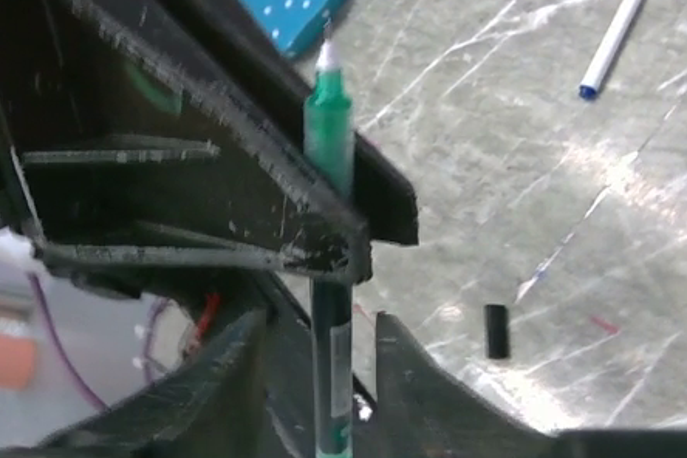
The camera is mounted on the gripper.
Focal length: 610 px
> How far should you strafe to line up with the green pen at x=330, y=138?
Right 0.003m.
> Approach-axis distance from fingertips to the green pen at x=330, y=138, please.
0.009m.
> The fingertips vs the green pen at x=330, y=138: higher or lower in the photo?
Lower.
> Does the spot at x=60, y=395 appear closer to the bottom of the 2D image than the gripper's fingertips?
Yes.
